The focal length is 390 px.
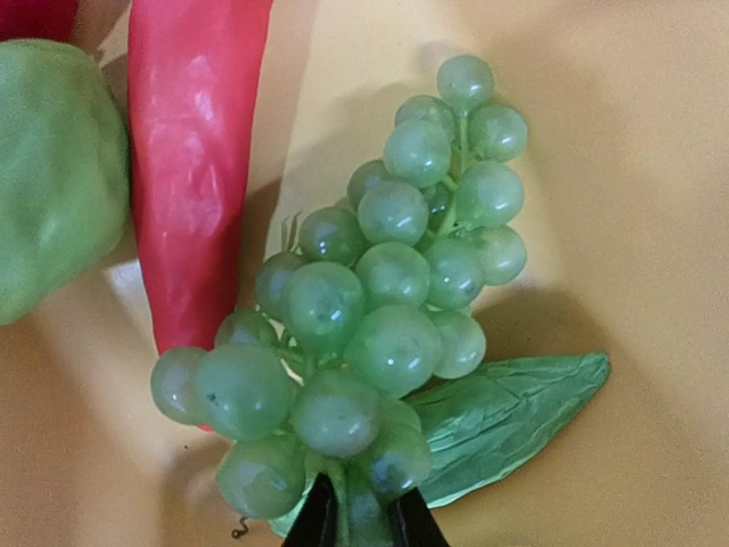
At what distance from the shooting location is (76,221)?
0.248 ft

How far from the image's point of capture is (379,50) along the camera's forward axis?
115mm

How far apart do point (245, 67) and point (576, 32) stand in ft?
0.27

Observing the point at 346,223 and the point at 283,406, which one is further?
the point at 346,223

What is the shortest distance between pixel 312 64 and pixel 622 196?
101mm

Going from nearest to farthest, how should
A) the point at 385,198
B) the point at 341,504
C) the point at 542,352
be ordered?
1. the point at 341,504
2. the point at 385,198
3. the point at 542,352

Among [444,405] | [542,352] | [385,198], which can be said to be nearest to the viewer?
[385,198]

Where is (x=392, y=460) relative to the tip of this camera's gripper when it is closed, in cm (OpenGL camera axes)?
(0.5, 1.7, 2.2)

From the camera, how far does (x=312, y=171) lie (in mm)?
123

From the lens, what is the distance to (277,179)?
0.405 ft

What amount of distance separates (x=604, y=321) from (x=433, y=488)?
0.08 metres

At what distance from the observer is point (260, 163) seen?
0.400ft

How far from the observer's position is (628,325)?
0.322ft

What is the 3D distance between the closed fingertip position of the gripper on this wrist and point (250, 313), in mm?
53

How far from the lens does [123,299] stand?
129 mm

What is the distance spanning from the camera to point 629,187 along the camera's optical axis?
3.13 inches

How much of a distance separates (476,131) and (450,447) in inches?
3.70

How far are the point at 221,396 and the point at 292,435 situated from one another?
1.7 cm

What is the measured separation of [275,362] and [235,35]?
79 millimetres

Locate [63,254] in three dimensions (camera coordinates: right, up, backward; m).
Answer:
(-0.070, 0.005, -0.075)

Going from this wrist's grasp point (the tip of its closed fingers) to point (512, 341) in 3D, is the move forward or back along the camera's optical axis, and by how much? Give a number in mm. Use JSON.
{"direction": "forward", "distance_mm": 47}

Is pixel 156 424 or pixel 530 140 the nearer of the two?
pixel 530 140

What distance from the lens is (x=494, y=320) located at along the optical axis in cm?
13.8

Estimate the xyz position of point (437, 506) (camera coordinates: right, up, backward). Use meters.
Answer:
(0.028, -0.077, -0.113)

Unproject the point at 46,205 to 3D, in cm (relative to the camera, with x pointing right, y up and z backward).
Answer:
(-6.8, 1.5, -6.7)

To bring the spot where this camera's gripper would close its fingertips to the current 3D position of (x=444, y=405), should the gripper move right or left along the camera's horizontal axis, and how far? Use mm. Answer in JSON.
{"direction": "right", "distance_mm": 25}

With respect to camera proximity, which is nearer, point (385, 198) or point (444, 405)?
point (385, 198)
